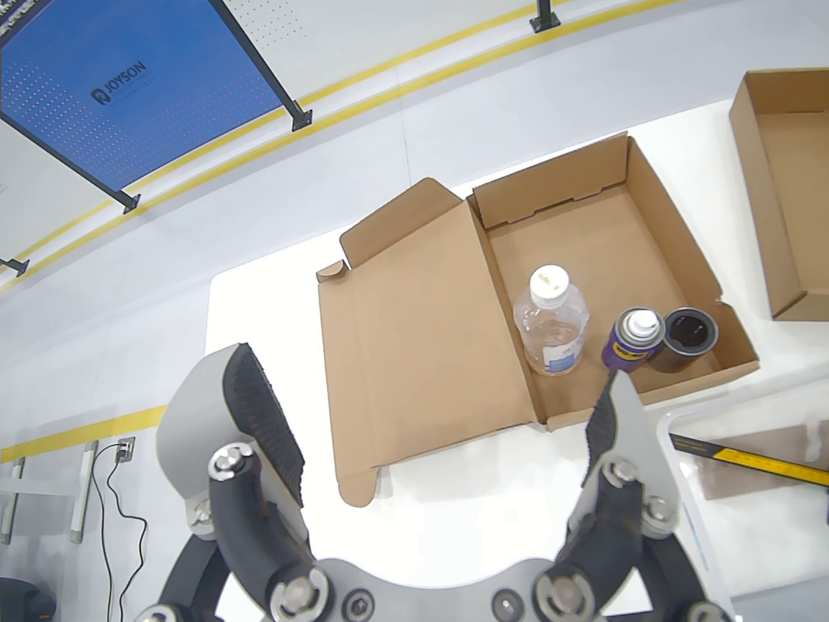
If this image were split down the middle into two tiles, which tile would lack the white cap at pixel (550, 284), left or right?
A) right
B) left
B
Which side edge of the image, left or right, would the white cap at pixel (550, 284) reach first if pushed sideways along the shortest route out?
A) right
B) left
A
